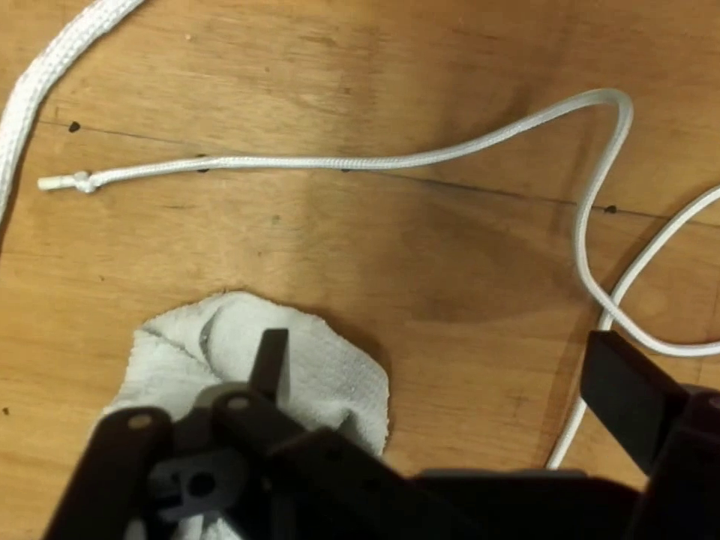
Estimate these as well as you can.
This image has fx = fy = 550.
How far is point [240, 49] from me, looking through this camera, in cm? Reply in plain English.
Looking through the camera, point [240, 49] is about 28.6 centimetres away.
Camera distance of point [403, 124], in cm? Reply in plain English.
The camera is separated from point [403, 124] by 29.4 centimetres.
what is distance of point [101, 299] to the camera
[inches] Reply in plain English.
In camera coordinates, point [101, 299] has a depth of 11.8 inches.
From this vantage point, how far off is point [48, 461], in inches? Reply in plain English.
In this image, the depth of point [48, 461] is roughly 12.1 inches.
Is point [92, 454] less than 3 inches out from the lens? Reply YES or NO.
NO
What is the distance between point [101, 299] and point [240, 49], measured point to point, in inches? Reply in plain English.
A straight line from point [101, 299] to point [240, 49] would be 6.1 inches long.
